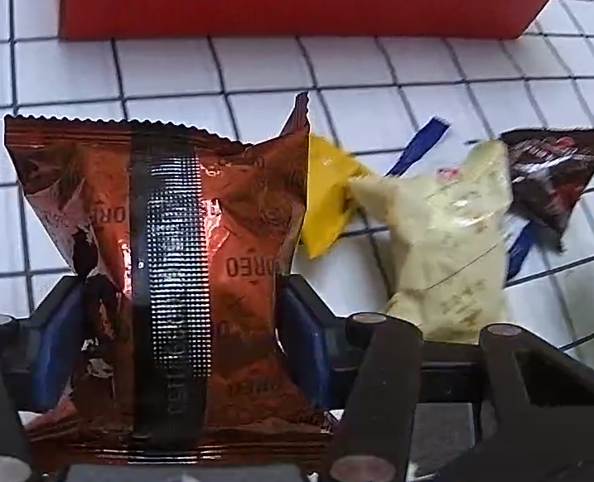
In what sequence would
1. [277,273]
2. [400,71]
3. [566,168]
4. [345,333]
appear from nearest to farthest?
[345,333] < [277,273] < [566,168] < [400,71]

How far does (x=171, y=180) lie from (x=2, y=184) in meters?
0.134

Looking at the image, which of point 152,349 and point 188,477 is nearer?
point 188,477

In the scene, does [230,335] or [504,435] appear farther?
[230,335]

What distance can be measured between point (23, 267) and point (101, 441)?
0.388 ft

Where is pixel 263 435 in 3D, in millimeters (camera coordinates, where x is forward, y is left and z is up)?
(131, 6, -42)

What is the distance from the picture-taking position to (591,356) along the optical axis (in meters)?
0.288

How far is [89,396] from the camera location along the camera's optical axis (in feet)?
0.409

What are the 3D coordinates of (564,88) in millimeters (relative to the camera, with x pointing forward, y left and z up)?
(371, -178, 91)

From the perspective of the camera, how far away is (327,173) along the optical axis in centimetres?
25.1

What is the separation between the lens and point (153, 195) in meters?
0.128

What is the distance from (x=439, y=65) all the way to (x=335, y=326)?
0.858 ft

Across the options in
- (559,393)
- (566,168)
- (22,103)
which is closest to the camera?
(559,393)

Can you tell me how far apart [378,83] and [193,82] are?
9.9 centimetres

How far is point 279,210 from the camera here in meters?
0.138

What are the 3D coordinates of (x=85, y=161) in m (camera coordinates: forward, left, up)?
(0.128, 0.046, 0.017)

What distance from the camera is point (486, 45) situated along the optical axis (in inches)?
14.20

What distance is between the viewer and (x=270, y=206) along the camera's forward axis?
137mm

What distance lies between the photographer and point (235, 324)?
0.130 metres

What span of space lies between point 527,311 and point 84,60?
0.242 m

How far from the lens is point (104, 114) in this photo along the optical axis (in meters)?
0.256

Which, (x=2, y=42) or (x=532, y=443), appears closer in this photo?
(x=532, y=443)

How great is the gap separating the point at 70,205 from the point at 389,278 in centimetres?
16.7
